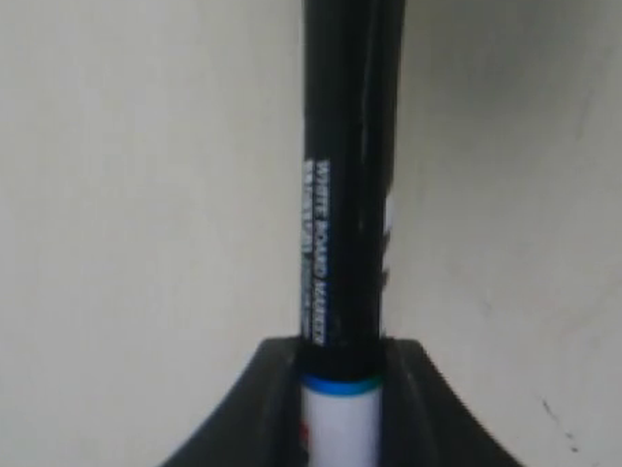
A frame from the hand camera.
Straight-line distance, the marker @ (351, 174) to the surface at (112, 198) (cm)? about 10.4 centimetres
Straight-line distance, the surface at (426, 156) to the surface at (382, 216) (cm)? about 4.6 centimetres
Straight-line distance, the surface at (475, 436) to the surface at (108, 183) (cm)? about 12.4 centimetres
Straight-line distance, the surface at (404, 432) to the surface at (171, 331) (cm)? about 12.1 centimetres
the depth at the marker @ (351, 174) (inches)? about 3.7 inches
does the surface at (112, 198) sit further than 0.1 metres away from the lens yes
